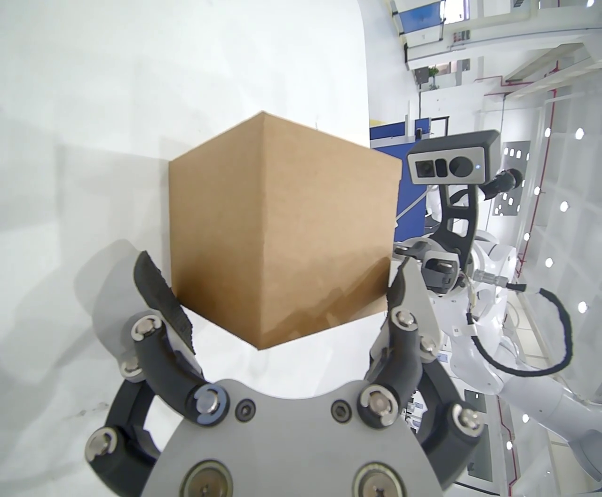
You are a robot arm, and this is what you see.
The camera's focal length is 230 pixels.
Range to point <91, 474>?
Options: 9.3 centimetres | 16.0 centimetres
9.3 centimetres
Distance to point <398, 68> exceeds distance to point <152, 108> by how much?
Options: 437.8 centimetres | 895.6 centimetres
437.8 centimetres
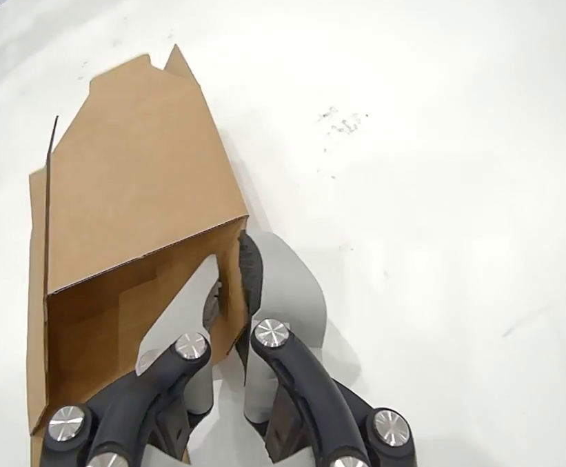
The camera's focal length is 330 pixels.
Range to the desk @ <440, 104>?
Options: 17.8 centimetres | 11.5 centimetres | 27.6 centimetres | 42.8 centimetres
17.8 centimetres
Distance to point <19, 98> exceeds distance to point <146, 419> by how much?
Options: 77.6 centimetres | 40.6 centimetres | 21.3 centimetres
21.3 centimetres
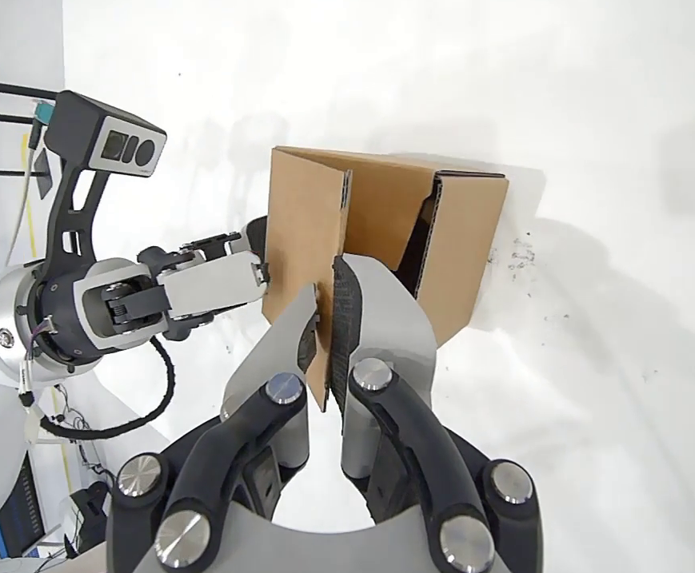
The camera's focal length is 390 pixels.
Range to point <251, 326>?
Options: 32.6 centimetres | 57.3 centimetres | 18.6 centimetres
32.6 centimetres
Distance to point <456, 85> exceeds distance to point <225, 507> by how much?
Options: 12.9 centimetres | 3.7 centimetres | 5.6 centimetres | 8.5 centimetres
12.9 centimetres
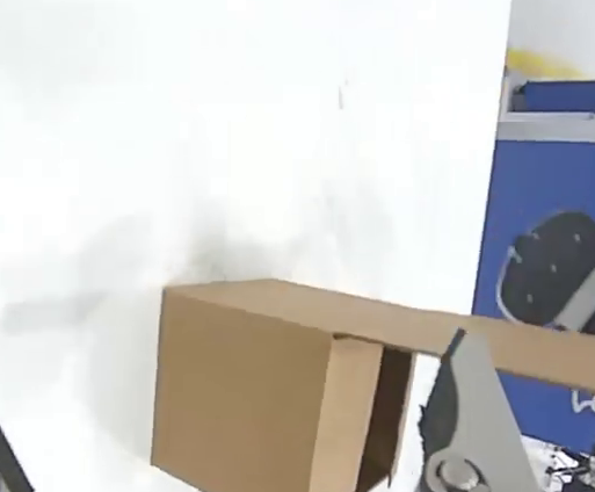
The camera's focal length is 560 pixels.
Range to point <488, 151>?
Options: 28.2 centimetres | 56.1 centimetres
56.1 centimetres
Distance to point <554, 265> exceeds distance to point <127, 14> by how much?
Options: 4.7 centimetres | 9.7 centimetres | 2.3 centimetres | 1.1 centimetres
9.7 centimetres
